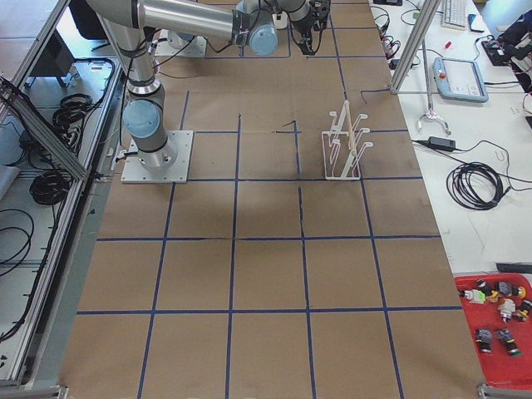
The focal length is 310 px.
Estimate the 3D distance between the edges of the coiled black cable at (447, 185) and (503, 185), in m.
0.211
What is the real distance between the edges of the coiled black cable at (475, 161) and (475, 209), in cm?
22.8
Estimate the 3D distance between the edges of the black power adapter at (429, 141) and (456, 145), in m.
0.113
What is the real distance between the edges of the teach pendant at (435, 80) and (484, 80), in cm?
23.9
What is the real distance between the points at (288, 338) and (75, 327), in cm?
64.2
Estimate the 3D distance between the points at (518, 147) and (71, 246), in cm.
243.7
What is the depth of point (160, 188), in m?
1.163
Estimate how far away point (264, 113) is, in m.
1.352
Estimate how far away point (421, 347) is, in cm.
88.9
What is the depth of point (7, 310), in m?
1.568
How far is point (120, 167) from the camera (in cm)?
120.7
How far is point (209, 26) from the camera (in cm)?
77.5
